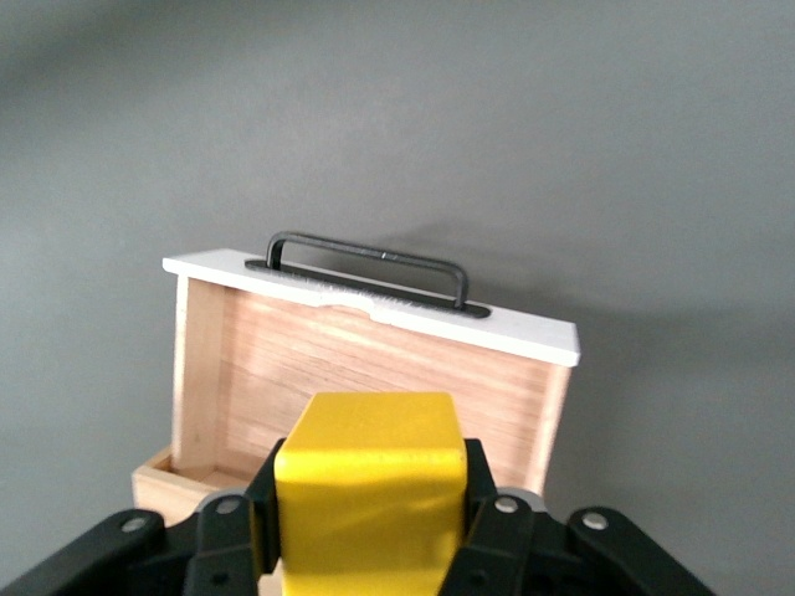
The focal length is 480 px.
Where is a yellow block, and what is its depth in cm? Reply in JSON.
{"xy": [370, 465], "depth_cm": 11.6}
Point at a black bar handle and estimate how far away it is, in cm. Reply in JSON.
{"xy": [280, 239], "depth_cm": 38.0}
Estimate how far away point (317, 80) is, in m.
0.47
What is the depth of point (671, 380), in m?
0.46
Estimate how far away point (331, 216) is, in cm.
50.6
